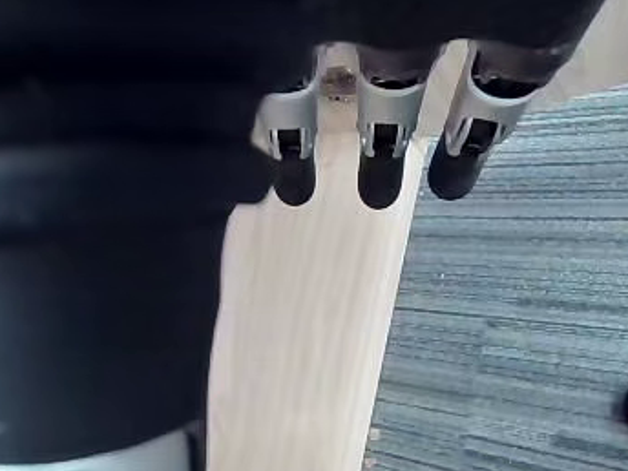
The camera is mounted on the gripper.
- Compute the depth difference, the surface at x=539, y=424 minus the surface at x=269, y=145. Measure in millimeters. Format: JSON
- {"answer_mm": 431}
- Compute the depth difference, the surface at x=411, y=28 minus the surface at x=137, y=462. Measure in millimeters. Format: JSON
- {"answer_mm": 24}
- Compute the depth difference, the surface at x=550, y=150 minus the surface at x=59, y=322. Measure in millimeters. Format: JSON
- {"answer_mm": 631}
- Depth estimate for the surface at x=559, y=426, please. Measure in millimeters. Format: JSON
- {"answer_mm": 570}
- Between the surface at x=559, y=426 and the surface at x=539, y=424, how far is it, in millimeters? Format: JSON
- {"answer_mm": 20}
